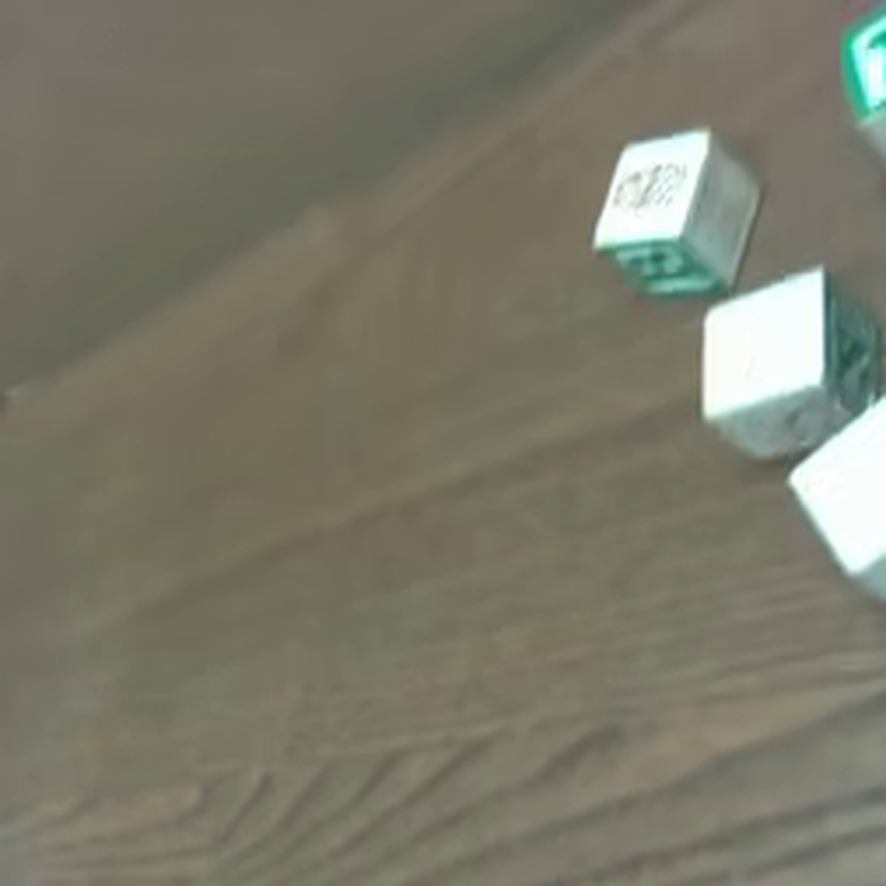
[request] Please check if the blue-marked cube at x=688, y=190's width goes beyond 1 in. (Y/N)
[reply] Y.
[request] Of the two, the pale block at x=789, y=383 and the blue-marked cube at x=688, y=190, which is closest to the camera?
[reply] The pale block.
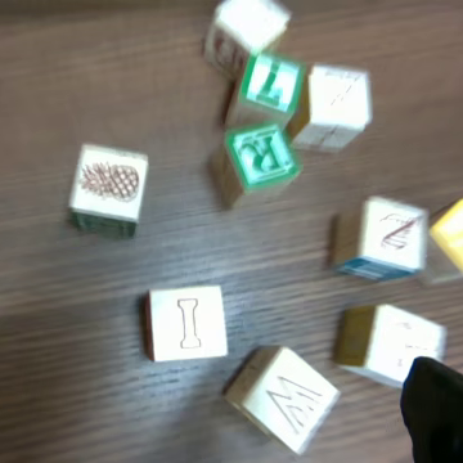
[request] Please check if the white cube at x=184, y=310's width goes beyond 0.6 in. (Y/N)
[reply] Y.
